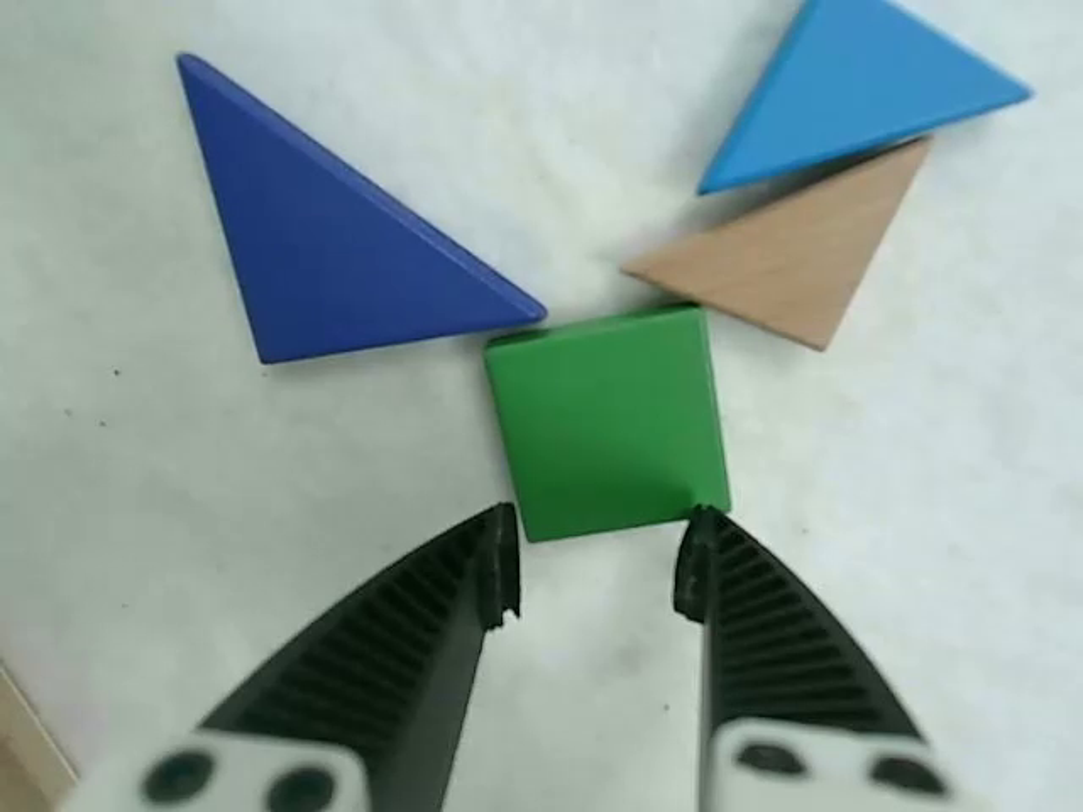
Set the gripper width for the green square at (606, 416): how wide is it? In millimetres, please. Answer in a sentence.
The green square at (606, 416) is approximately 35 mm in width.
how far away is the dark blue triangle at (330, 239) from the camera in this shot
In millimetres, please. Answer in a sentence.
The depth of the dark blue triangle at (330, 239) is 117 mm.
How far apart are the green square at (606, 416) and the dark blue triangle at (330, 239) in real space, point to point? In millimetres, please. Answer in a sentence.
distance from the green square at (606, 416) to the dark blue triangle at (330, 239) is roughly 51 mm
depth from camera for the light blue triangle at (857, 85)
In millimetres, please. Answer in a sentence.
The picture puts the light blue triangle at (857, 85) at a depth of 104 mm.
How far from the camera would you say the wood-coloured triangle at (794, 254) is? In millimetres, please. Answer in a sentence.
The wood-coloured triangle at (794, 254) lies at roughly 113 mm from the camera.
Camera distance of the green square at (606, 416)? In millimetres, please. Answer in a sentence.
The green square at (606, 416) lies at roughly 122 mm from the camera.
